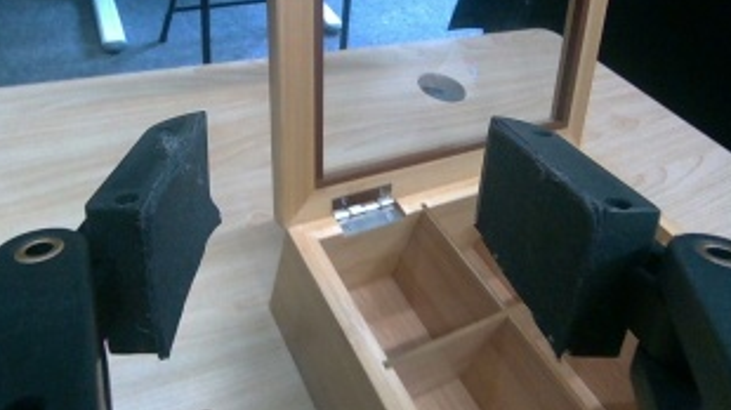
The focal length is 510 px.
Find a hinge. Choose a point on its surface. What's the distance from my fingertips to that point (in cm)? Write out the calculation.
Where the fingertips would meet: at (343, 171), depth ≈ 11.4 cm
Hinge: at (366, 210), depth ≈ 27.7 cm
Ahead = object depth - fingertip depth = 27.7 - 11.4 = 16.3 cm
Right of the fingertips ≈ 2.7 cm
Down from the fingertips ≈ 3.2 cm
Distance = sqrt(ahead^2 + right^2 + down^2) = sqrt(16.3^2 + 2.7^2 + 3.2^2) = 16.8 cm
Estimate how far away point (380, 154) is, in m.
0.279
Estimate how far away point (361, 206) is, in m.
0.277
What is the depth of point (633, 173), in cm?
46.2
